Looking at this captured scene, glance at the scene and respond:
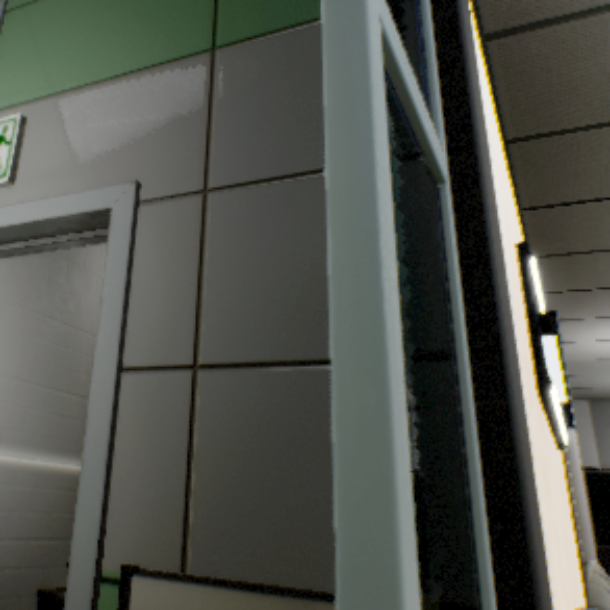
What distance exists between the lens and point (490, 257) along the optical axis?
1534 millimetres

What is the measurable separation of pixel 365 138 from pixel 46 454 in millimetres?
4514

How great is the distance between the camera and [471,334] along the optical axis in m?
1.50

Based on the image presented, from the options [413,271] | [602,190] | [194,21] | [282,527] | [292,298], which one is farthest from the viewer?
[602,190]

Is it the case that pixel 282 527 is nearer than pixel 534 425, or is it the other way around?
pixel 282 527

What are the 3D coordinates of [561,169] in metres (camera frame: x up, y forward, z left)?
(0.86, 4.31, -1.50)

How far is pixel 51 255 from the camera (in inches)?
192

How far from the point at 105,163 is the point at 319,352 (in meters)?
0.95

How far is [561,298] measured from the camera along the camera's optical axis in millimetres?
6850

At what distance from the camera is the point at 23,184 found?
83.5 inches

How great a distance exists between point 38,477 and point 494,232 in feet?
13.3

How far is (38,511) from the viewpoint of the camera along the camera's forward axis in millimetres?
4627

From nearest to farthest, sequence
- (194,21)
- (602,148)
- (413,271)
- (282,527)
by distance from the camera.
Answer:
(413,271), (282,527), (194,21), (602,148)

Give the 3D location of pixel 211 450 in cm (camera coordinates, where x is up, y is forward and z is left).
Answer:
(-34, 165, 24)

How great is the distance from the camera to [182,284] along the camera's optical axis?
1.80m

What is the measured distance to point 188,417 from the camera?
5.56ft

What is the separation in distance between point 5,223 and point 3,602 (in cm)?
323

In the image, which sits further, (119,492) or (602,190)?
(602,190)

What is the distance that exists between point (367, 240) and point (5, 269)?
417 centimetres

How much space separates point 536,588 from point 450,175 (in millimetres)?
830

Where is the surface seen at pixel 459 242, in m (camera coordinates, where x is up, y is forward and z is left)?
(0.15, 1.56, -0.33)

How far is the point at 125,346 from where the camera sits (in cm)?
181

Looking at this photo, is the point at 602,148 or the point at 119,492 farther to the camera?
the point at 602,148
